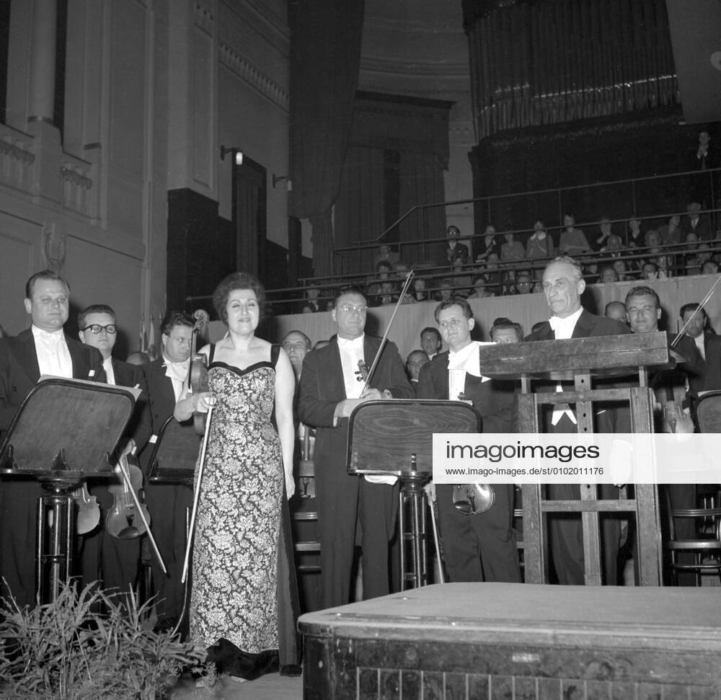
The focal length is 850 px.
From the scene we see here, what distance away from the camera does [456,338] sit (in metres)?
3.45

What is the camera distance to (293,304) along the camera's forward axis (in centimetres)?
1080

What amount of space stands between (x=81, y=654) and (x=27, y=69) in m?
8.00

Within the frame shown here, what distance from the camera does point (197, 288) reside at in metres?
9.80

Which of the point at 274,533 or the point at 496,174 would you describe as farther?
the point at 496,174

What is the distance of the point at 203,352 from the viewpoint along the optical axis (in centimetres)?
308

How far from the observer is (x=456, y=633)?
1274mm

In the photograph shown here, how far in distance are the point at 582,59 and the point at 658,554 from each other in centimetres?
1097

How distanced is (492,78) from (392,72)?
157cm

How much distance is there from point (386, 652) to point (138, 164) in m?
9.01

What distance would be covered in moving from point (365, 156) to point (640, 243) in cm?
430

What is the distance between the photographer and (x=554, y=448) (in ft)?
6.95

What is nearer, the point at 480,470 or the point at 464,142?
the point at 480,470

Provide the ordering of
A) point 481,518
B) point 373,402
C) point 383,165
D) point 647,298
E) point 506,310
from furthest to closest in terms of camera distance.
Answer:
point 383,165 → point 506,310 → point 647,298 → point 481,518 → point 373,402

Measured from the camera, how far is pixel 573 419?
108 inches

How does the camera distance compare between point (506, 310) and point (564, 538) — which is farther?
point (506, 310)

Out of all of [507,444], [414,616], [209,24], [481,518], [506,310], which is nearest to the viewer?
[414,616]

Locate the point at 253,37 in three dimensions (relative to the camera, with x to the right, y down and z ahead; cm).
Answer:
(-142, -415, 1122)

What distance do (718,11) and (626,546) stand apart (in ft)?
18.8

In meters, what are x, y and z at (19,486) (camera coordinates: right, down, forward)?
(-1.24, 0.50, 3.07)

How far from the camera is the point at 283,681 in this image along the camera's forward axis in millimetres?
2803

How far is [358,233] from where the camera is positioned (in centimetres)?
1210

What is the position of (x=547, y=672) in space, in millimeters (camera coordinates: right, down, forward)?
(274, 472, 1239)
